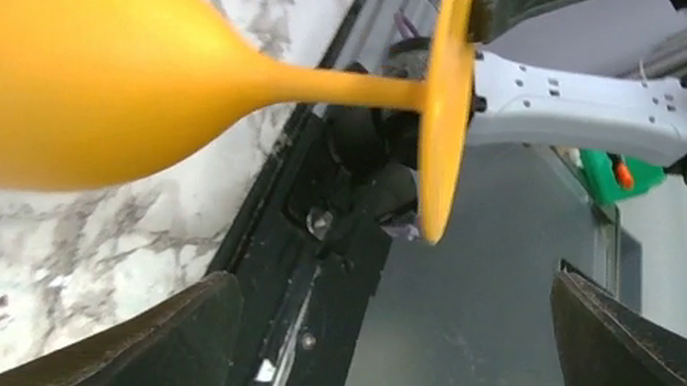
Question: How far does the hand have to reach forward to get level with the marble, in mm? A rough figure will do.
Answer: around 105 mm

Question: The marble sideways from the fingers: how far, in mm? A rough figure will do.
Answer: left: 211 mm

